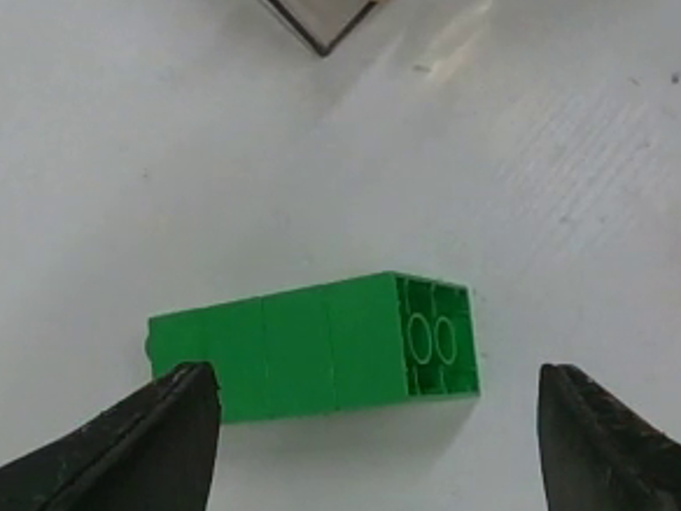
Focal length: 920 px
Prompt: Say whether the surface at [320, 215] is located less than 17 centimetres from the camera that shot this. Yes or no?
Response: No.

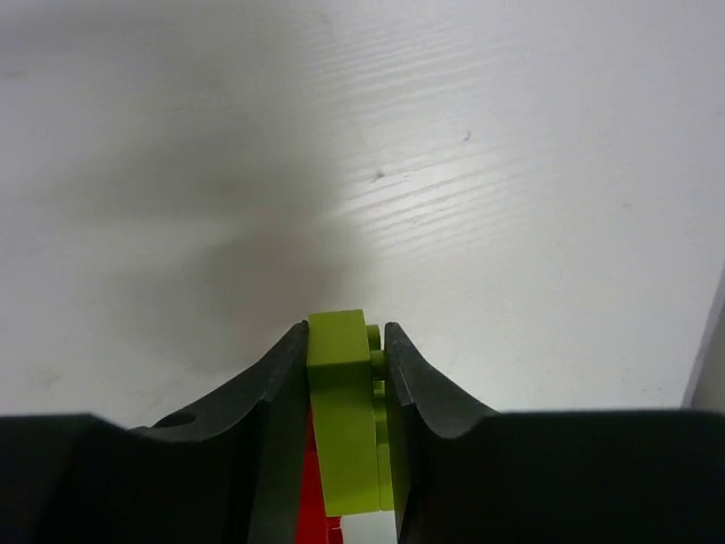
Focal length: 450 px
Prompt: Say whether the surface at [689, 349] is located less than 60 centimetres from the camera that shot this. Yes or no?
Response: Yes.

